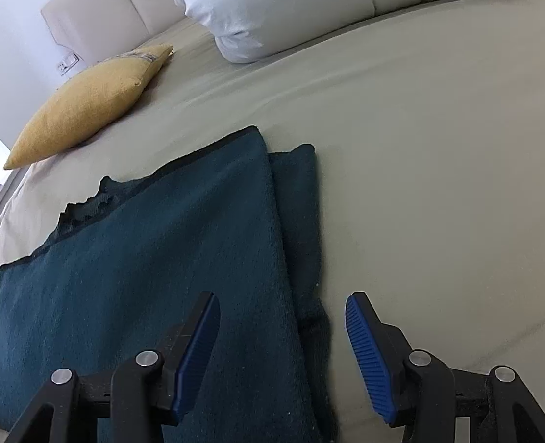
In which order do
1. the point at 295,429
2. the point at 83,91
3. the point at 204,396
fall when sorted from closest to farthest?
the point at 295,429 → the point at 204,396 → the point at 83,91

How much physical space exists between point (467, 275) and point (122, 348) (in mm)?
239

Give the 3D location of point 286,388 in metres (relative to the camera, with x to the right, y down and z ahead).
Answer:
(0.007, 0.085, 0.137)

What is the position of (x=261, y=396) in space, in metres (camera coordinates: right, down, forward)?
(-0.006, 0.092, 0.140)

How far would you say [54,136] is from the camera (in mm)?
545

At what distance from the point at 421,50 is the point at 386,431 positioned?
14.93 inches

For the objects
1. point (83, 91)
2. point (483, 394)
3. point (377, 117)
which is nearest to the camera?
point (483, 394)

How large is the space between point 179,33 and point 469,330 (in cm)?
137.7

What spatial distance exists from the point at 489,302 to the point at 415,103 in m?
0.191

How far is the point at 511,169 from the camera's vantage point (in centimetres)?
16.5

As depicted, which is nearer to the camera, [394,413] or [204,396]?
[394,413]

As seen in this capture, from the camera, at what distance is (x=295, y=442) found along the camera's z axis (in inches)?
4.60

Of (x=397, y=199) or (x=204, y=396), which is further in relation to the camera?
(x=397, y=199)

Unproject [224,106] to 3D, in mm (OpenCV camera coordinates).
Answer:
(-63, -150, 370)

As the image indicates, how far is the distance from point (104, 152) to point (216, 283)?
1.359 feet

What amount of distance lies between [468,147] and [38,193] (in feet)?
2.576

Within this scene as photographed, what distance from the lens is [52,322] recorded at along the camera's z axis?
9.62 inches

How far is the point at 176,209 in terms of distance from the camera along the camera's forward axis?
266mm

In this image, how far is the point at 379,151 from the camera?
0.730ft

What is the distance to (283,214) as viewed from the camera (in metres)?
0.217

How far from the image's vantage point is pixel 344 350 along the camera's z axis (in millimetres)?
147

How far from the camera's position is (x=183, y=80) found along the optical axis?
1.737 ft

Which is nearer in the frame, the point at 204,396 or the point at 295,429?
the point at 295,429
